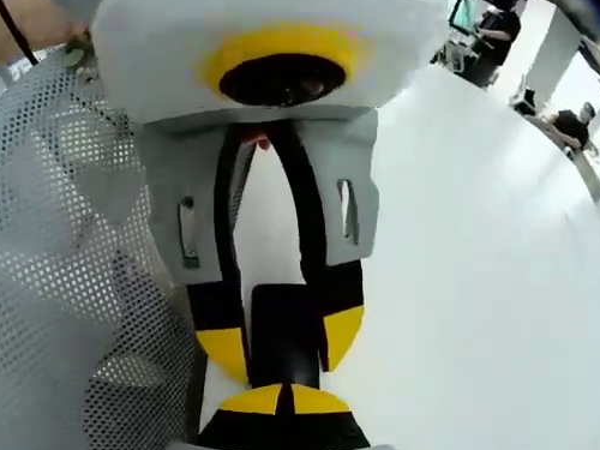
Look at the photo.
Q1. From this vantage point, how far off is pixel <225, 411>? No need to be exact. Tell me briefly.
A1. The distance from the camera to pixel <225, 411> is 7 cm.

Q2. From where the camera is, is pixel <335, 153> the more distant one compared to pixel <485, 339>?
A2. No.

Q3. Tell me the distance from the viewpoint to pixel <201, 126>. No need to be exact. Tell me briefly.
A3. Pixel <201, 126> appears at a camera distance of 8 cm.

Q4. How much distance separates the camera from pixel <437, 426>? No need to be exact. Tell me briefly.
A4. Along the camera's viewing axis, pixel <437, 426> is 11 cm out.

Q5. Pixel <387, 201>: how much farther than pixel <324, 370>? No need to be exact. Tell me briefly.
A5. Taking pixel <324, 370> as the reference, pixel <387, 201> is farther away by 8 cm.

